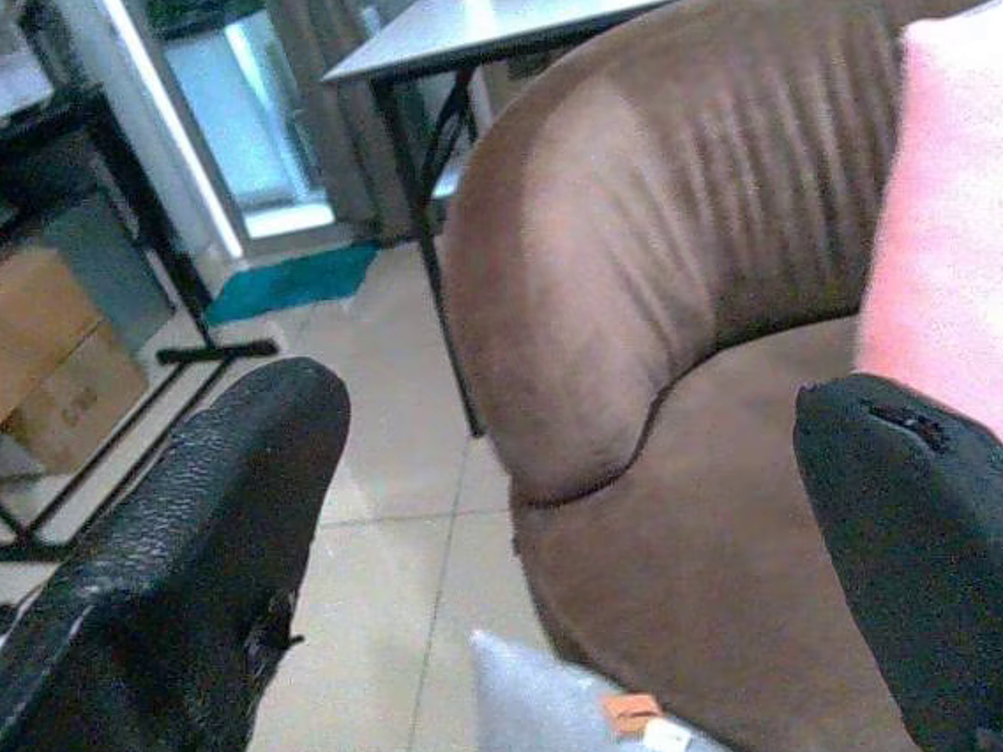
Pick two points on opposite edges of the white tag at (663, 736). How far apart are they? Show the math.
Real size ≈ 3.1 cm
Endpoints: (644, 728), (688, 747)
Apparent size = √((688 − 644)² + (747 − 728)²) = 48 px
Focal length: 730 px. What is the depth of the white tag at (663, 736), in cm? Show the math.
Depth = focal length × real size / apparent size = 730 × 3.1 / 48 = 47.1 cm
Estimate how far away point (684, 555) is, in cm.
61.5
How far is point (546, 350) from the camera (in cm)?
63.7
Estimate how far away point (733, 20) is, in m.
0.802
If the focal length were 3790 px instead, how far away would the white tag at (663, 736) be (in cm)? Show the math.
Depth = focal length × real size / apparent size = 3790 × 3.1 / 48 = 244.8 cm
